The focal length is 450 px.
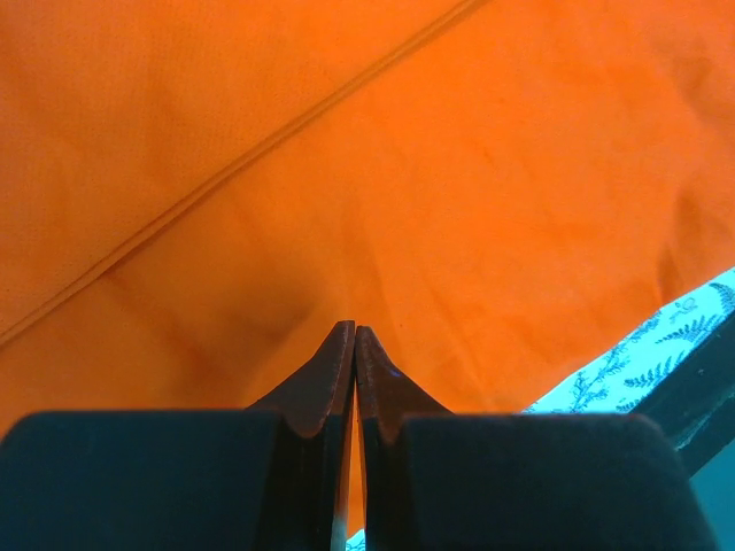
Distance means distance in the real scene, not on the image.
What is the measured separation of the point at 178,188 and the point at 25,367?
80 mm

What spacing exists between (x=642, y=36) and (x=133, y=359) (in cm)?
22.6

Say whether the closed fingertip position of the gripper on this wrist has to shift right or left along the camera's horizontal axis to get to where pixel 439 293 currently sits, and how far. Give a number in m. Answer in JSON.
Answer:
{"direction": "right", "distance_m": 0.036}

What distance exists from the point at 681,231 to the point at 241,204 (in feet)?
0.69

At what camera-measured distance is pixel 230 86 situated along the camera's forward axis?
135mm

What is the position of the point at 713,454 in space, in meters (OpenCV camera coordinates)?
(0.270, 0.132, 0.338)

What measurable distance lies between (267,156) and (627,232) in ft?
0.56

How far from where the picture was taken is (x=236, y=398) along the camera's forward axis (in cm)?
17.9

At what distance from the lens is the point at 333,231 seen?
16.5cm

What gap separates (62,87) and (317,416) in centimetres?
11.6

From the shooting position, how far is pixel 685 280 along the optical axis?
23.0cm

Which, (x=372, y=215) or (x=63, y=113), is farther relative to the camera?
(x=372, y=215)

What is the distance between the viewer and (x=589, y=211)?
0.654 feet

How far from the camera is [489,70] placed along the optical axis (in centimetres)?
15.9

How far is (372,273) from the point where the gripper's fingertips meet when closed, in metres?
0.04

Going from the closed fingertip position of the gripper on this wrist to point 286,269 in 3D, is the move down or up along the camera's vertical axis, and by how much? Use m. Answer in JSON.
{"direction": "up", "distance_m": 0.022}

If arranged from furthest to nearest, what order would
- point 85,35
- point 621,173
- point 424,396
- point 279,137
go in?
1. point 621,173
2. point 279,137
3. point 85,35
4. point 424,396

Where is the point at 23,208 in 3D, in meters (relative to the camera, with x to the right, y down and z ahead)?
(-0.098, -0.021, 0.130)

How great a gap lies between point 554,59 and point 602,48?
0.85 inches

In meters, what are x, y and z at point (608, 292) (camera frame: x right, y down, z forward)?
(0.123, 0.006, 0.220)

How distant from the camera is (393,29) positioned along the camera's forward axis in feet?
0.47

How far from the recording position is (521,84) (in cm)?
16.5

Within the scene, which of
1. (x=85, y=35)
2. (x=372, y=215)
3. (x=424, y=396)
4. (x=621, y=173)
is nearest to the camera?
(x=424, y=396)

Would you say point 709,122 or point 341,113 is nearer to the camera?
point 341,113

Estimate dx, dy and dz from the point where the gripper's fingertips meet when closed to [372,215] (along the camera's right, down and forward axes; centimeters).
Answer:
(0.7, -4.2, 1.8)

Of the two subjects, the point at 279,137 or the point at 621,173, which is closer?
the point at 279,137

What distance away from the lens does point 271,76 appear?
13.7cm
